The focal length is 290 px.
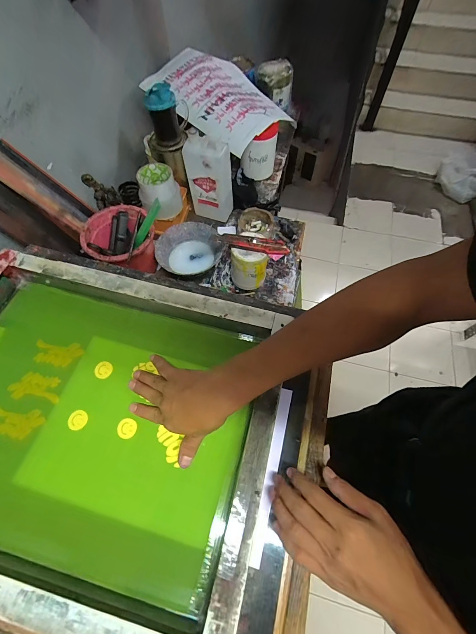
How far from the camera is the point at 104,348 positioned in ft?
1.493

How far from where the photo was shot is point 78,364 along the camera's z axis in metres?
0.443

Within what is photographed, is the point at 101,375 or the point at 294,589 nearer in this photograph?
the point at 294,589

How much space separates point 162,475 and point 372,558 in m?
0.254

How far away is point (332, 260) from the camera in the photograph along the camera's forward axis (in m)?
1.711

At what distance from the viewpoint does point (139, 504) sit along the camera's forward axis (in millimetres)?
363

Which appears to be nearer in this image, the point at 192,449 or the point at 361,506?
the point at 361,506

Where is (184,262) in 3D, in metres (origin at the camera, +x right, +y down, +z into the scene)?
(-0.131, -0.132, 0.697)

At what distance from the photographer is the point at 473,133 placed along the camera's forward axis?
2037 mm

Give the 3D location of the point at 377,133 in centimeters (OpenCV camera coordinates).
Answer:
(106.3, -139.5, 216.8)

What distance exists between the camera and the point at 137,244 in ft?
1.934

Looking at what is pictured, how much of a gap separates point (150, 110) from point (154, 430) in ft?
2.225

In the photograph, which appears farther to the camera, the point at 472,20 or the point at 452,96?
the point at 452,96

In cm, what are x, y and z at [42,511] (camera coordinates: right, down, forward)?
(-24.2, 24.1, 35.3)

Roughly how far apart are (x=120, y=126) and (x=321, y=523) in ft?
3.577

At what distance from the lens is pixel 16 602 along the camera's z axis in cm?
28.4

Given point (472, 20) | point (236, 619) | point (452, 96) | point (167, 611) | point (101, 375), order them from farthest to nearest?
point (452, 96) > point (472, 20) > point (101, 375) > point (167, 611) > point (236, 619)

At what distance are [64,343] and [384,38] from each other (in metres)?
2.591

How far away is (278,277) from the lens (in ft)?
2.302

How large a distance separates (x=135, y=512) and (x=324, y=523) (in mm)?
229

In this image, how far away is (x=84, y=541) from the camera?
340 millimetres

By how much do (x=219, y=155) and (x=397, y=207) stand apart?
1.638 metres

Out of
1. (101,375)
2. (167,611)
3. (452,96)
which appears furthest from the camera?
(452,96)
